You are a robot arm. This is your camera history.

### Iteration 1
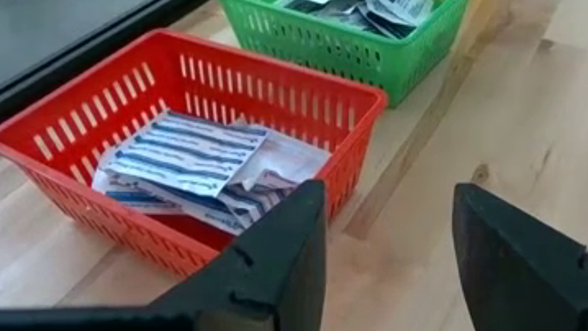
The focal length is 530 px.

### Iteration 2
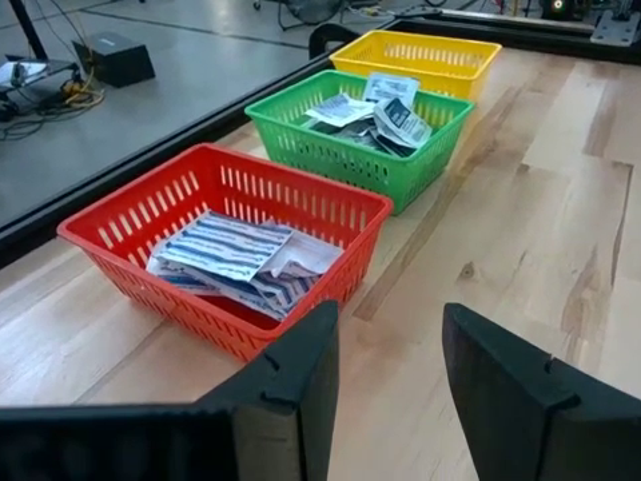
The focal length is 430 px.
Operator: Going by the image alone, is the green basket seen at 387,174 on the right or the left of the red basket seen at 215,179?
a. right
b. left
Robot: a
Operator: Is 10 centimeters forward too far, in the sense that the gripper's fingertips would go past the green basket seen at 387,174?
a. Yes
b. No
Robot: b
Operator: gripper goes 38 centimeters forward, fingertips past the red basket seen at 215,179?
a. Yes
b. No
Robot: a
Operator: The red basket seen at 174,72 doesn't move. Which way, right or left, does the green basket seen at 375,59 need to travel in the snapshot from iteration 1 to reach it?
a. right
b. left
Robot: b
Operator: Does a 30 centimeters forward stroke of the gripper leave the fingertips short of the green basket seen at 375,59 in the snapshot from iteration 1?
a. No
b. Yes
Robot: a
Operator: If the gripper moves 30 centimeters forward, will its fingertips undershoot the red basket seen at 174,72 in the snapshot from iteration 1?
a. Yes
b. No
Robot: b
